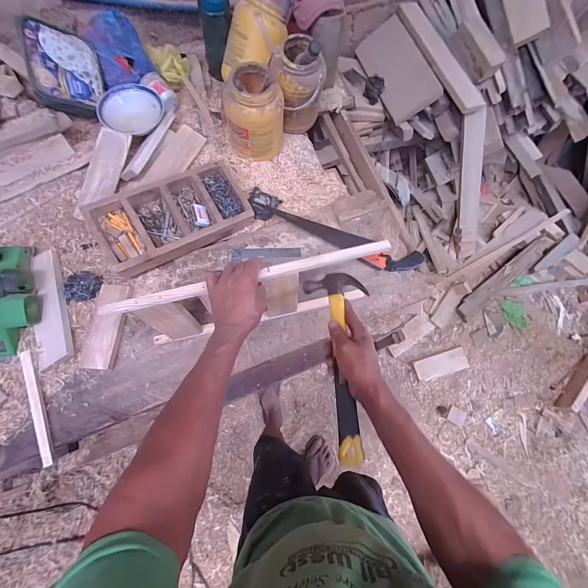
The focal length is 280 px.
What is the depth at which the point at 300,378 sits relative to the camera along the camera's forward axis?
1.419m

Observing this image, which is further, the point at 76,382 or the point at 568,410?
the point at 568,410

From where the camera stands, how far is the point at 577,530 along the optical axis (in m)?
1.280

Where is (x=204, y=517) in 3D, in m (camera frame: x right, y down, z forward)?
(-0.368, 0.912, 1.161)

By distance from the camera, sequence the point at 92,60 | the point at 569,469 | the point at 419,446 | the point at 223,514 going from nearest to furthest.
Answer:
the point at 419,446
the point at 92,60
the point at 223,514
the point at 569,469

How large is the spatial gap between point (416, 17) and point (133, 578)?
5.654ft

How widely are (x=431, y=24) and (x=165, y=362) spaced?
1.585 metres

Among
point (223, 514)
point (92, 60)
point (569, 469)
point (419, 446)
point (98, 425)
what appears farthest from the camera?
point (569, 469)

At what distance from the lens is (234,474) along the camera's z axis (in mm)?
1256

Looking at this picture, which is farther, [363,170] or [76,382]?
[363,170]

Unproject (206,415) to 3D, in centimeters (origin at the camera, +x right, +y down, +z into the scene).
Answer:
(-10.0, 13.9, 32.4)

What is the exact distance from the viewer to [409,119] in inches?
46.08

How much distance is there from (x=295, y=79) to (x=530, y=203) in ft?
5.475

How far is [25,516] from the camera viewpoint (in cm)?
80.6

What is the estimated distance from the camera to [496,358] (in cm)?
145.8

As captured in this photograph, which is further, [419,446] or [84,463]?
[84,463]

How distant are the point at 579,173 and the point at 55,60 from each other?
234.7cm

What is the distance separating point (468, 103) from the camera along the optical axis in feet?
3.454

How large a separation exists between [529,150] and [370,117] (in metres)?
0.727

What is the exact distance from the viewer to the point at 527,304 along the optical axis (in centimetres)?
150.0

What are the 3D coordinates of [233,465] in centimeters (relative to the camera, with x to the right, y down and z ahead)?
(-27.2, 76.5, 126.8)

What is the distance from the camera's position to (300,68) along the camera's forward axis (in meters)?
0.736

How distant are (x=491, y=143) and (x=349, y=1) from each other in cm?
82.1
